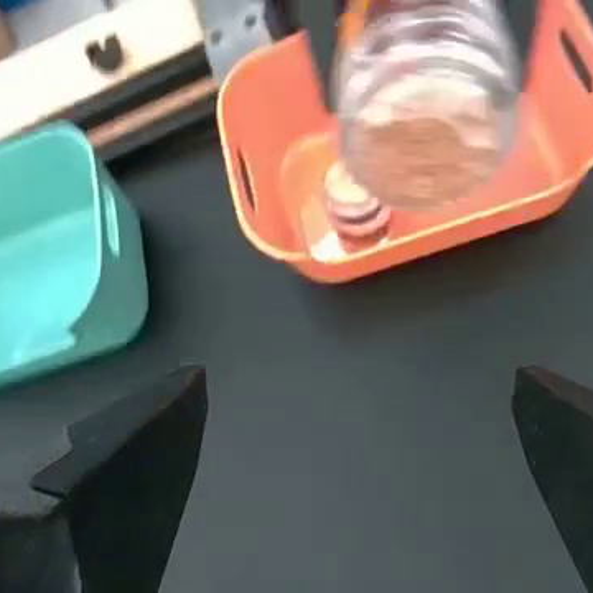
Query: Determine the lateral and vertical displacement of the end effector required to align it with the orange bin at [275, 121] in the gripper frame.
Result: 4cm to the left; 5cm up
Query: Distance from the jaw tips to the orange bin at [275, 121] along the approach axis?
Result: 29cm
